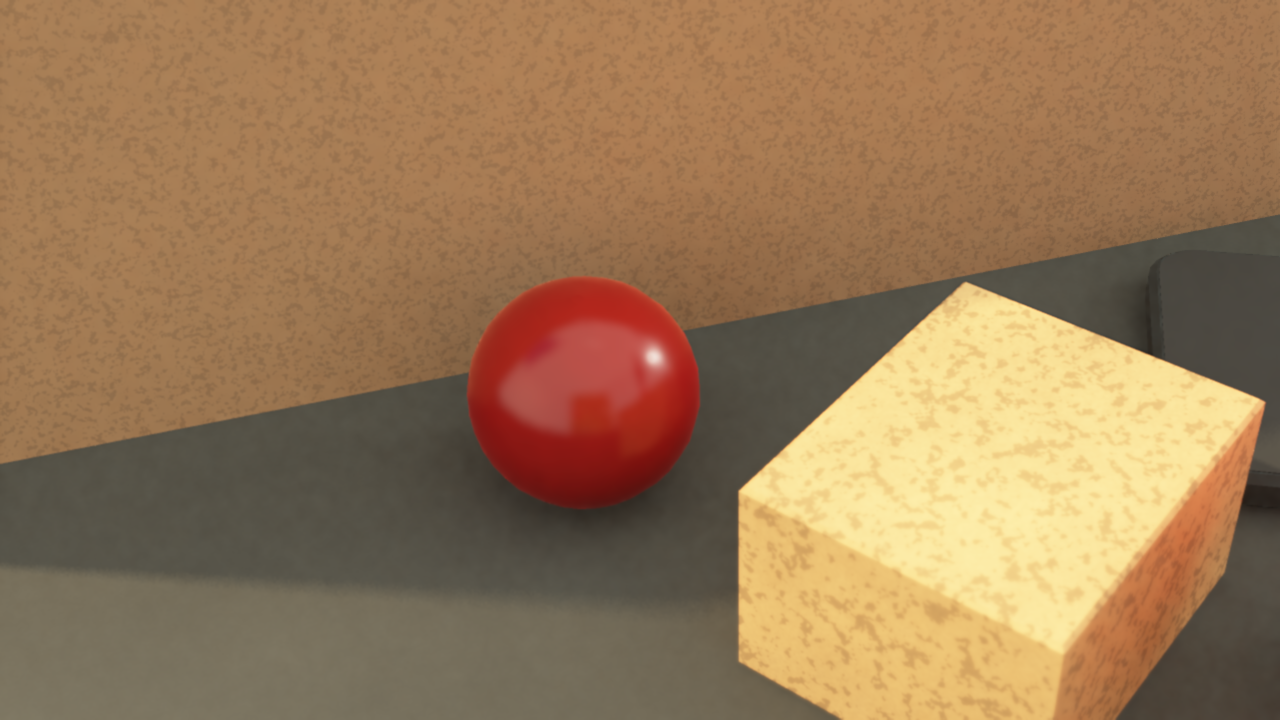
Q: Give me the direct distance from the ball at x=583, y=392 to point x=139, y=103. Measure in m.
A: 0.093
Q: Give me the direct distance from point x=1039, y=558 to the box at x=992, y=523. Measure in m.
A: 0.010
Q: Give me the direct distance from point x=860, y=98 to point x=19, y=568. Measure in m.
A: 0.184
Q: Give me the direct distance from point x=131, y=313 to point x=1083, y=248. Measure in m.
A: 0.203
Q: So how far away from us is point x=146, y=169 in this picture (m)?
A: 0.321
Q: Camera distance of the box at x=992, y=523 (m)?
A: 0.270
Q: which of point x=1083, y=248 and point x=19, y=568 does the camera see from farther away
A: point x=1083, y=248
